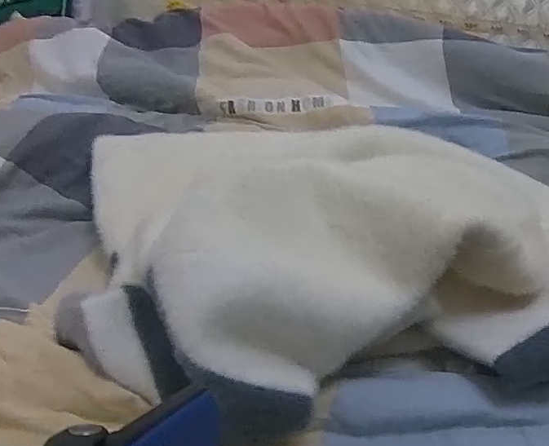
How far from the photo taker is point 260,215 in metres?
0.373

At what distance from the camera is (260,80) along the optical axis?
0.911m

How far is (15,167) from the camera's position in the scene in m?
0.612

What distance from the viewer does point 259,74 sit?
93.8cm

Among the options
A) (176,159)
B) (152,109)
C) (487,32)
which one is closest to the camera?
(176,159)

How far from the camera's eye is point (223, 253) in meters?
0.345

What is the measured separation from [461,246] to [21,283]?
365mm

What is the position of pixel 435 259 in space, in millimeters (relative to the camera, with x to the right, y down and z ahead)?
(97, 22, 364)

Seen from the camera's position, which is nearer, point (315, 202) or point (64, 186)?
point (315, 202)

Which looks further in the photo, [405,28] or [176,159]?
[405,28]

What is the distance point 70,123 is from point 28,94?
36.0cm

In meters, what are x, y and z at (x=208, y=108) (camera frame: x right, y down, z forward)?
(-0.097, -0.162, 0.863)

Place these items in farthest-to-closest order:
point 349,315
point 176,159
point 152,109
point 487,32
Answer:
point 487,32 → point 152,109 → point 176,159 → point 349,315

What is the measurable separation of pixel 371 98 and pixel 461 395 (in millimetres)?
648

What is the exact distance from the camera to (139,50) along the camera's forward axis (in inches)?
38.92

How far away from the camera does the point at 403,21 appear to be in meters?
0.942

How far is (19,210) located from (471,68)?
67.3 cm

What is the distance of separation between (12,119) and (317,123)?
15.98 inches

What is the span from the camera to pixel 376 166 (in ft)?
1.355

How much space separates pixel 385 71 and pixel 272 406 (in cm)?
73.2

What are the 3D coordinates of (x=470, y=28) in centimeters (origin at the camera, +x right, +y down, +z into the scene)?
(40.6, -42.6, 123.5)

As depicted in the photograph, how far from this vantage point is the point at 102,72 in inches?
36.86

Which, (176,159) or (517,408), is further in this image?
(176,159)
